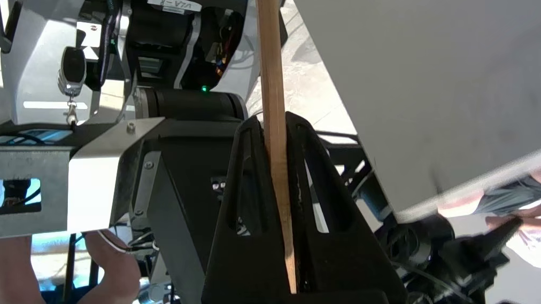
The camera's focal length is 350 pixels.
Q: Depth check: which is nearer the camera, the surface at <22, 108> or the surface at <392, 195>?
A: The surface at <392, 195> sits closer.
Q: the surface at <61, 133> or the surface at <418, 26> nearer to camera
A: Looks like the surface at <418, 26>.
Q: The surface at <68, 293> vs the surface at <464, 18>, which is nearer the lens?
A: The surface at <464, 18>, by the look of it.
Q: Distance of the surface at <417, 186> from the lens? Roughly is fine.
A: 152 millimetres from the camera.
